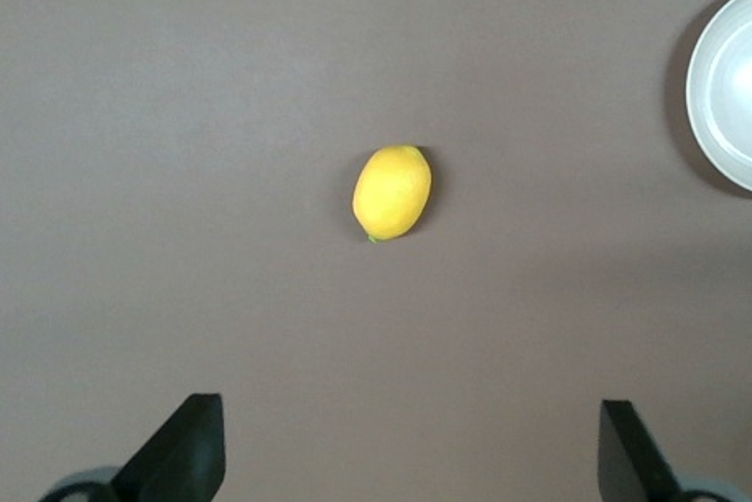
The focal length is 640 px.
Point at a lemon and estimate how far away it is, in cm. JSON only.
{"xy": [390, 195], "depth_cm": 54.4}
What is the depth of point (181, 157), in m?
0.595
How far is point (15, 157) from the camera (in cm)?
59.5
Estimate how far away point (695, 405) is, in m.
0.618
